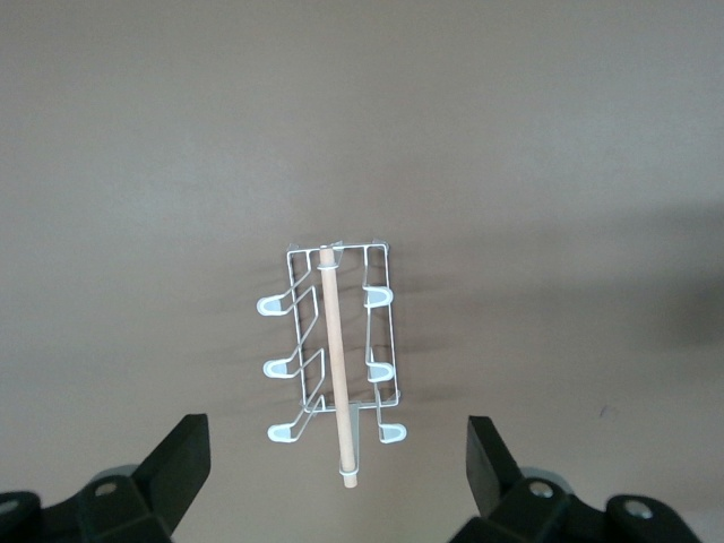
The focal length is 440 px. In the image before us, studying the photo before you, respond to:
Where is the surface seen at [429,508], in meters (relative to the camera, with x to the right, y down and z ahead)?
(0.095, 0.346, 0.650)

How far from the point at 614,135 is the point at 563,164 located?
0.247 ft

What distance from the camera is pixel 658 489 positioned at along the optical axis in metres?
0.645

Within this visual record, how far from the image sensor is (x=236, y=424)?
2.066 feet

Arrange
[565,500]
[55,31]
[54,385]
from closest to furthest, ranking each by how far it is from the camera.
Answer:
1. [565,500]
2. [55,31]
3. [54,385]

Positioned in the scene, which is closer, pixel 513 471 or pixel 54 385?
pixel 513 471

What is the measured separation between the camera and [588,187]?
1.903ft

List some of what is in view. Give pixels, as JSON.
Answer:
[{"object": "cup holder", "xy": [327, 350]}]

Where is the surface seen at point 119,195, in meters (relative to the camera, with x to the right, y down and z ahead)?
(-0.328, -0.108, 0.580)

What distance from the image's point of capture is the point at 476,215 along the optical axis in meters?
0.585

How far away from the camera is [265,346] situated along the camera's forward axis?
0.613m

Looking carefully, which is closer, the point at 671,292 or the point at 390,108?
the point at 390,108

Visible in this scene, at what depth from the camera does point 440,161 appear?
0.574 m

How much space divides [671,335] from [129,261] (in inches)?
29.83

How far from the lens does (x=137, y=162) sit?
0.574m

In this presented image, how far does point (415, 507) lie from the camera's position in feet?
2.132

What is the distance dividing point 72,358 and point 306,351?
0.329m

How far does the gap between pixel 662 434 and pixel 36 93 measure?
976 millimetres
